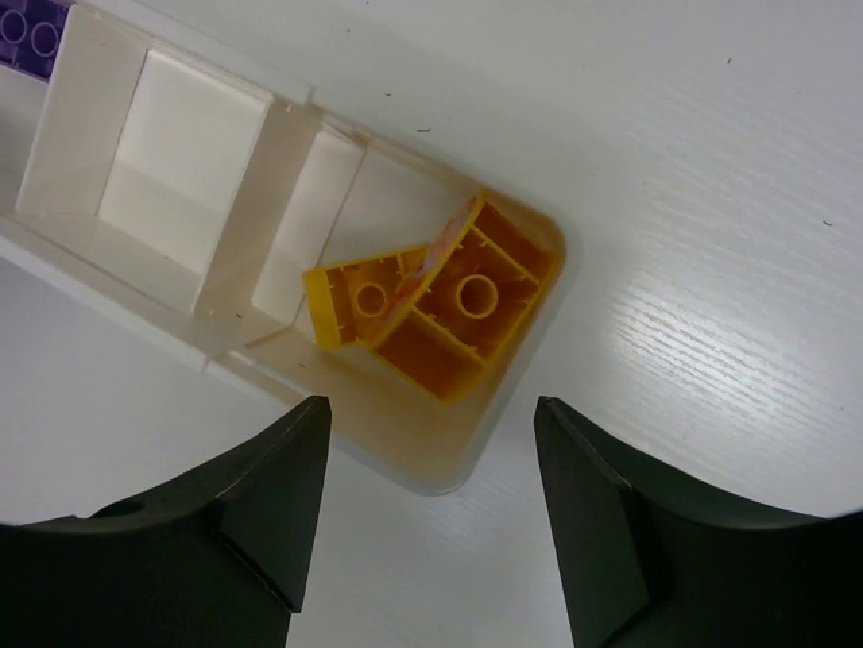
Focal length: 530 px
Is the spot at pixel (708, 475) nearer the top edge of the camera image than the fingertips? No.
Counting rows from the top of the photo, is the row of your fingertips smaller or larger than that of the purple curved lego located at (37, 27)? Larger.
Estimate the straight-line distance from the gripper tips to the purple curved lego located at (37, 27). Roughly 8.8 inches.
